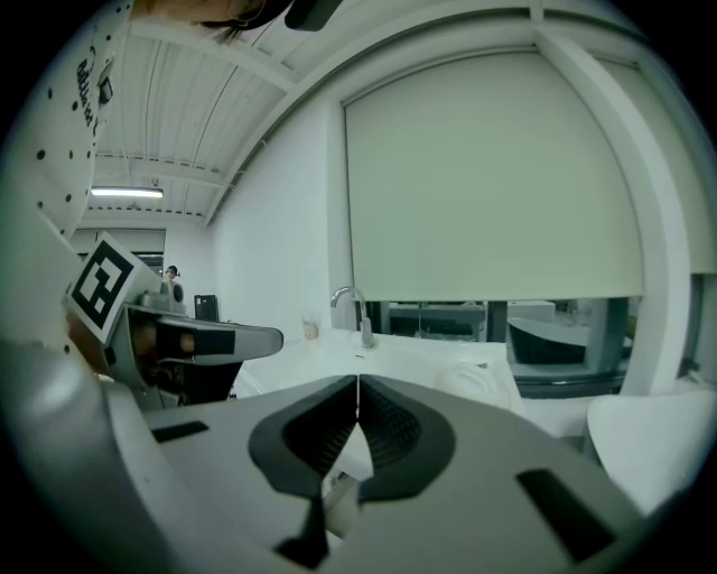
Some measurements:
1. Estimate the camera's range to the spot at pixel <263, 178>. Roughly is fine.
133 cm
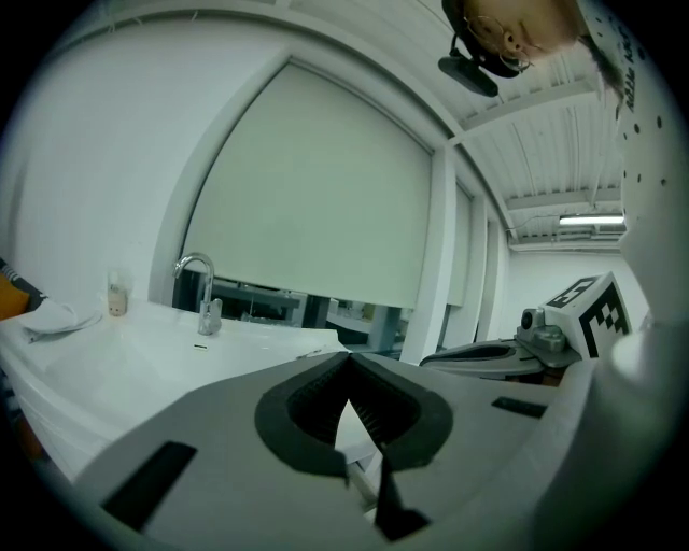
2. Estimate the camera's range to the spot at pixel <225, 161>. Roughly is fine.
59 cm
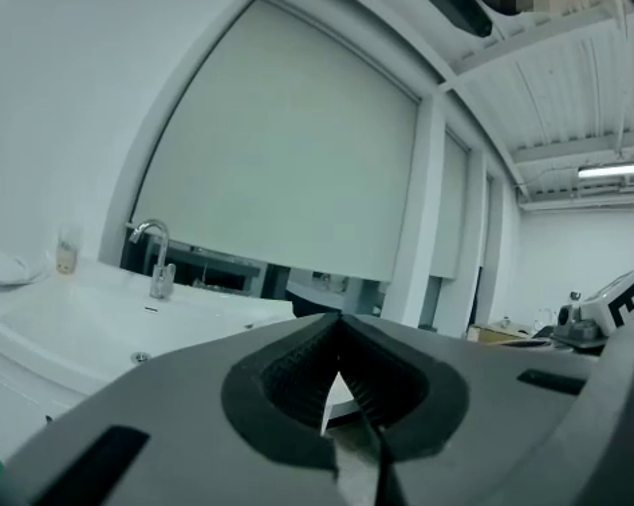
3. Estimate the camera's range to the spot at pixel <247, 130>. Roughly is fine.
82 cm
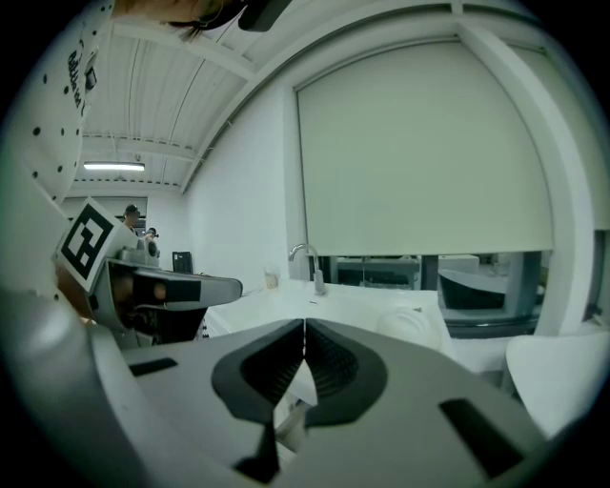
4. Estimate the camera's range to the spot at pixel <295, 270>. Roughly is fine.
95 cm
